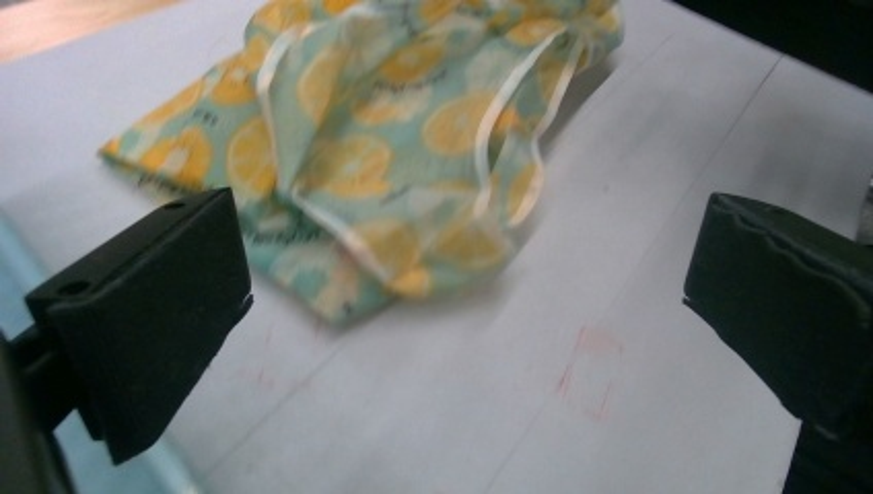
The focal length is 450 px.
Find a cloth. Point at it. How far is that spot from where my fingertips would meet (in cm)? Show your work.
Where the fingertips would meet: at (456, 227), depth ≈ 10.8 cm
Cloth: at (365, 124), depth ≈ 27.7 cm
Ahead = object depth - fingertip depth = 27.7 - 10.8 = 16.9 cm
Right of the fingertips ≈ -4.9 cm
Down from the fingertips ≈ -7.1 cm
Straight-line distance = √(ahead² + right² + down²) = √(16.9² + (-4.9)² + (-7.1)²) = 19.0 cm
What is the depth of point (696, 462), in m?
0.213
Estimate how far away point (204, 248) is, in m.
0.072
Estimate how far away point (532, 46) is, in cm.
29.0
